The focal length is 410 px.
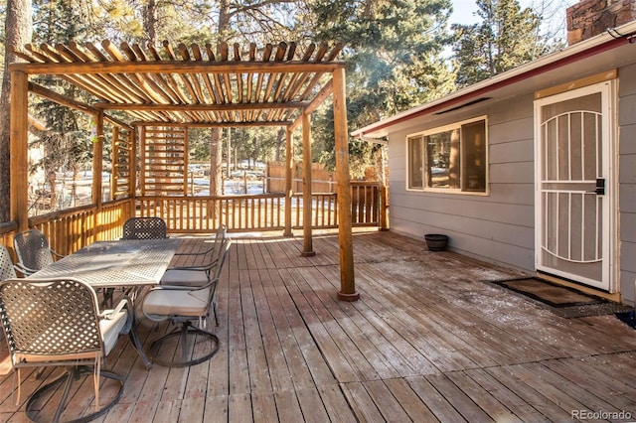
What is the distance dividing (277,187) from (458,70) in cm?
983

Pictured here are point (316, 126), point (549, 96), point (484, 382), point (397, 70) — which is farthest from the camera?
point (316, 126)

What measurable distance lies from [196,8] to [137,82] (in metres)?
7.58

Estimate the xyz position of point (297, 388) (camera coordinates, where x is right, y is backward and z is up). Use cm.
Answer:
(-11, -221, -97)

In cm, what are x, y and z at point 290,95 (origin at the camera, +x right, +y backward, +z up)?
(-35, -520, 148)

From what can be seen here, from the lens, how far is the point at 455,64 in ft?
53.2

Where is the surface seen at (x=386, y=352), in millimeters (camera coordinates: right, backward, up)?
(446, -2660, -927)

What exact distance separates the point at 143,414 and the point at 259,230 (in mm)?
6355

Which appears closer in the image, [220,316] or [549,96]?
[220,316]

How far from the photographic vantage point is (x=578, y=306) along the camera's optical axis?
11.7 feet

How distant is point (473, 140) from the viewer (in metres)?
5.78

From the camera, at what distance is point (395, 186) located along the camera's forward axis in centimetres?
834

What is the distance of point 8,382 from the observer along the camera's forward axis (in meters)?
2.28

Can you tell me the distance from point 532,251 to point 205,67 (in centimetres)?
402

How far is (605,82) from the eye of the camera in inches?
145

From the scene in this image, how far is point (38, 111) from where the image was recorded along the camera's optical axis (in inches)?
442

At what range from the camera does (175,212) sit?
8.12m

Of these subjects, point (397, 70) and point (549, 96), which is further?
point (397, 70)

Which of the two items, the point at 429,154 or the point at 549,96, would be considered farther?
the point at 429,154

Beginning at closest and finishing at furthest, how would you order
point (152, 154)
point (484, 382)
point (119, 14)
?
point (484, 382), point (119, 14), point (152, 154)

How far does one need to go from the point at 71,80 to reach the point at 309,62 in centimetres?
260

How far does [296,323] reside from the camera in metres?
3.22

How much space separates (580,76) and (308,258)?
3.83m
